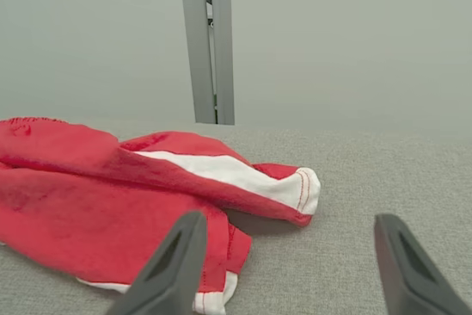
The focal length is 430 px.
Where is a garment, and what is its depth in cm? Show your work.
Location: (36, 184)
Edge pixels: (83, 280), (119, 142)
Size in the image = sqrt((119 - 83)^2 + (280 - 142)^2) = 143 px
True size ≈ 8.2 cm
Distance from the camera = focal length * true size / size in the image = 430 * 8.2 / 143 = 24.7 cm
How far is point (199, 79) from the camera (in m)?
0.761
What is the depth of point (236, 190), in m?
0.264
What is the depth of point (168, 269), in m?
0.088
